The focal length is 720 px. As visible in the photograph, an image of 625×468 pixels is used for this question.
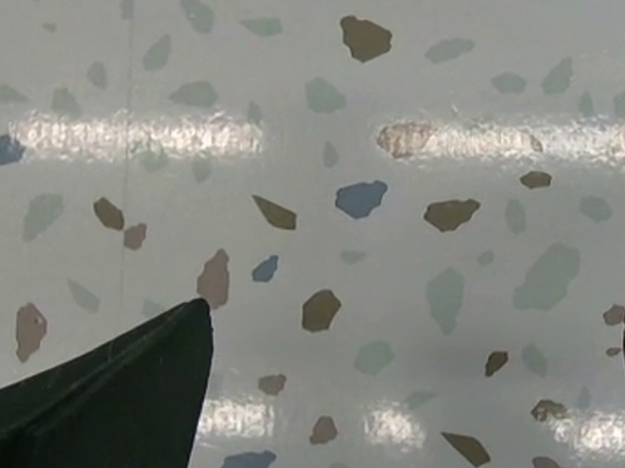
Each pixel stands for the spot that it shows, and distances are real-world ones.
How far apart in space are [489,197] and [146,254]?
4.87 inches

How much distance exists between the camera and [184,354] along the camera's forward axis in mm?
137

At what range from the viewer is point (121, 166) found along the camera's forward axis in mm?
271

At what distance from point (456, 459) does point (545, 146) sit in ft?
0.369

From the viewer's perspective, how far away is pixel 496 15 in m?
0.243

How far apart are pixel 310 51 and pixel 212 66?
3.6 centimetres

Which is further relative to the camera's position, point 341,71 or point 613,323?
point 341,71

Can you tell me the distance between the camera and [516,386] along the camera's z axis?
9.38 inches

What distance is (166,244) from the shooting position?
26.7 centimetres

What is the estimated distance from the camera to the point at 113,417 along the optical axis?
10.8cm

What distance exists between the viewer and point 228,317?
0.857 feet

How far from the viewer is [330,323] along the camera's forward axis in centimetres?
25.3

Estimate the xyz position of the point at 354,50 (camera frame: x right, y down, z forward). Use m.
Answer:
(0.015, -0.065, 0.254)

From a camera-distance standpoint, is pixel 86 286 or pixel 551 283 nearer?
pixel 551 283

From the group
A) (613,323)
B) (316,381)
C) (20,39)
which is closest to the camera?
(613,323)

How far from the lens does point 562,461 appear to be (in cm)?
23.4

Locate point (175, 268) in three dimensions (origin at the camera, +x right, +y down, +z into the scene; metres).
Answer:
(-0.048, 0.012, 0.266)

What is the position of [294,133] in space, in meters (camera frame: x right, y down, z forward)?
(-0.006, -0.035, 0.258)

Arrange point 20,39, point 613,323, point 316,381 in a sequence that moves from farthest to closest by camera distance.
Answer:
point 20,39
point 316,381
point 613,323

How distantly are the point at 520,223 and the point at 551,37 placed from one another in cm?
6.5

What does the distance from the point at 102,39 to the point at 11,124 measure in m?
0.046

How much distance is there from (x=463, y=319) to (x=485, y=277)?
1.6cm

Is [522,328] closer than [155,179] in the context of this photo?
Yes
